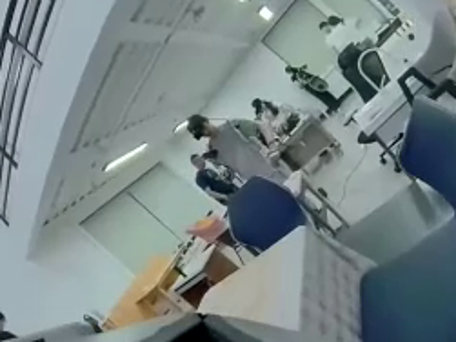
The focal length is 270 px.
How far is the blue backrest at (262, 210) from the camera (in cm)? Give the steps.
True size ≈ 41.9 cm
Opposite edges: (233, 231), (290, 192)
Size in pixels = √((290 − 233)² + (231 − 192)²) = 69 px
Depth = focal length × true size / size in pixels = 270 × 41.9 / 69 = 164.0 cm
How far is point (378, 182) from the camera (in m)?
2.38
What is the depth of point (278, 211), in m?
1.54
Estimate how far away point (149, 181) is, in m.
6.62
